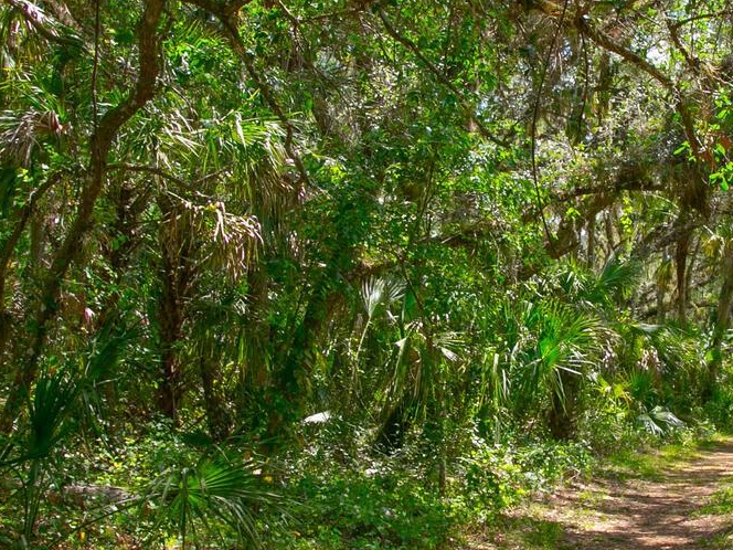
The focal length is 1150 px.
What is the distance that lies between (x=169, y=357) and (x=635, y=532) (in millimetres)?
5658

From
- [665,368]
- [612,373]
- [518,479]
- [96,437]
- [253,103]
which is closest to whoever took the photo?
[96,437]

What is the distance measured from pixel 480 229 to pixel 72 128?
17.0ft

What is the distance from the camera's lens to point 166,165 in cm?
1008

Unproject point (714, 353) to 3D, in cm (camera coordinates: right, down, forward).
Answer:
(781, 179, 2511)

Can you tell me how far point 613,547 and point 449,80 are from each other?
5636 millimetres

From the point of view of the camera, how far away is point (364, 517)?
401 inches

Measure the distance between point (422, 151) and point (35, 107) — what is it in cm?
372

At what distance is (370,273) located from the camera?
12098 mm

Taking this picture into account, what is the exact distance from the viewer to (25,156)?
9.03 metres

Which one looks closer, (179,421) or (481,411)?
(179,421)

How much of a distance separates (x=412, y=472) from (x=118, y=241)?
426 cm

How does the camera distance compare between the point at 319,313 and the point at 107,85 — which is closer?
the point at 107,85

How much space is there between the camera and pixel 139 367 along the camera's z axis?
10.9 m

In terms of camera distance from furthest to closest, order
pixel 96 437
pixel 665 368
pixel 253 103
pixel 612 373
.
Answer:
1. pixel 665 368
2. pixel 612 373
3. pixel 253 103
4. pixel 96 437

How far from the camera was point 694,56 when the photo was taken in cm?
755

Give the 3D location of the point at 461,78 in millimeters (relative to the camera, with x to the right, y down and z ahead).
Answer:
(820, -1670, 9806)

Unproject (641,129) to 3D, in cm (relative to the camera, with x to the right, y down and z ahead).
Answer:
(415, -220, 1698)

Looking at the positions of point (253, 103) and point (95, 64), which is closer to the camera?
point (95, 64)

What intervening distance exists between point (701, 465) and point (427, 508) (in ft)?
32.1

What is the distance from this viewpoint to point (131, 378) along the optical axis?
10.8 meters

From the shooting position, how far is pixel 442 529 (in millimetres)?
10896

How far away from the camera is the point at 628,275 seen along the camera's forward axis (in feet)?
67.9
